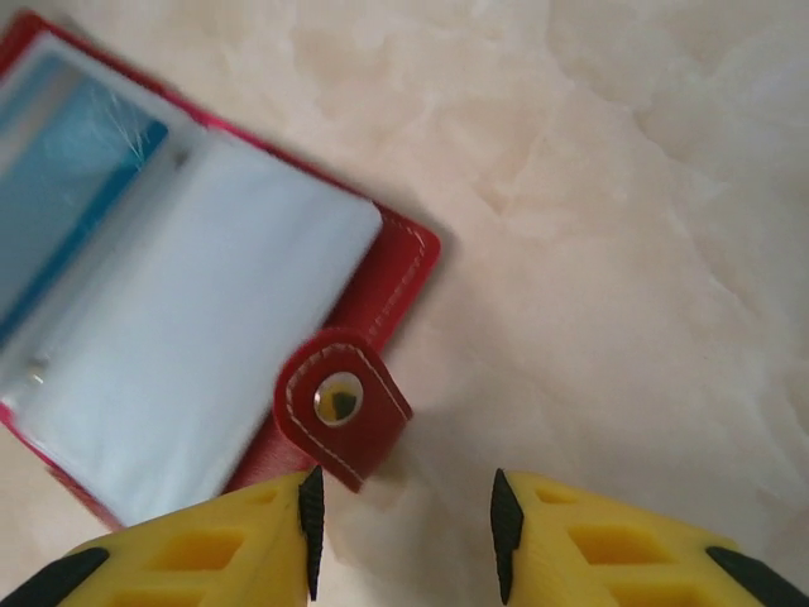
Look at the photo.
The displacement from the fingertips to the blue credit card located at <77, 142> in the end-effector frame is 9.4 centimetres left, 5.4 centimetres up and 7.9 centimetres forward.
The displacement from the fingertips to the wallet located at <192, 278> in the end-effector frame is 5.5 centimetres left, 2.4 centimetres up and 5.0 centimetres forward.
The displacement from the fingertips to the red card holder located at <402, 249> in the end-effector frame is 0.1 centimetres left, 3.0 centimetres up and 5.6 centimetres forward.
